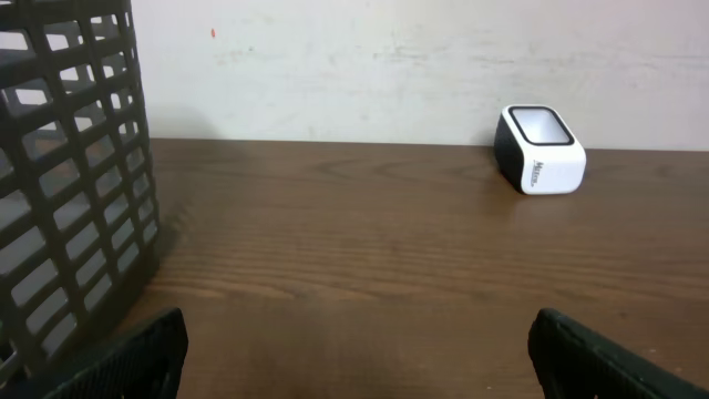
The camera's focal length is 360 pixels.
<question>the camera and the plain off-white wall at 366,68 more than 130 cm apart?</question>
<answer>no</answer>
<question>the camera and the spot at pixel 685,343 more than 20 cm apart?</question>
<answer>yes</answer>
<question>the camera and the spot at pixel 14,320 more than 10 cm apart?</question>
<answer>yes</answer>
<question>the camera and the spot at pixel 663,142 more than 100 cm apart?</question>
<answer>no</answer>
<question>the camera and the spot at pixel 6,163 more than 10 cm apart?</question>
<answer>yes</answer>
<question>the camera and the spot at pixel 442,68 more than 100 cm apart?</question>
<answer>no</answer>
